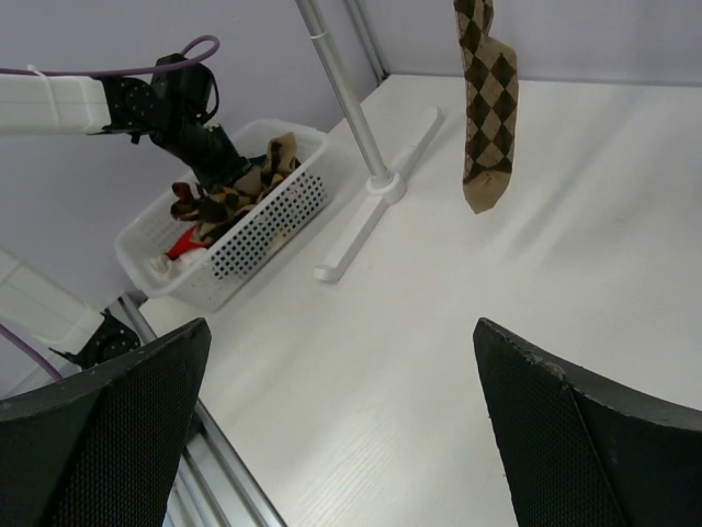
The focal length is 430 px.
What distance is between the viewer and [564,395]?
3.49 inches

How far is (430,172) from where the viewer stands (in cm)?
65.7

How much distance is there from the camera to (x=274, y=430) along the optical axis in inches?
18.61

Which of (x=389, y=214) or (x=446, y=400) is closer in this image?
(x=446, y=400)

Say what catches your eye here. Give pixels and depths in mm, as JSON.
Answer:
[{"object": "white rail stand", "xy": [346, 99], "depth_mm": 540}, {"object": "basket", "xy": [264, 235], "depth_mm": 636}]

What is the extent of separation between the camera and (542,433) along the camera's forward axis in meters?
0.098

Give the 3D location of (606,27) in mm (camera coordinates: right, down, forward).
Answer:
(361, -338, 600)

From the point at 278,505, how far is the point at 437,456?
0.164m

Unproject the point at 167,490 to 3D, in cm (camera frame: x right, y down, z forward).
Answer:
(-4.9, 6.0, 11.4)

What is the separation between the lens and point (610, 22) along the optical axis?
59.0 cm

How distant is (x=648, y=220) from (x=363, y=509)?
0.412 metres

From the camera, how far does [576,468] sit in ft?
0.276

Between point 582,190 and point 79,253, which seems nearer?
point 582,190

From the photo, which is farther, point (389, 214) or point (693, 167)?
point (389, 214)

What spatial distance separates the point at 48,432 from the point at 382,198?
587mm

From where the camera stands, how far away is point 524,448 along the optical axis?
10.8cm

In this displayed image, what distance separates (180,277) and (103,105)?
0.217 m

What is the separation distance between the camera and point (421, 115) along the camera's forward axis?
77.3cm
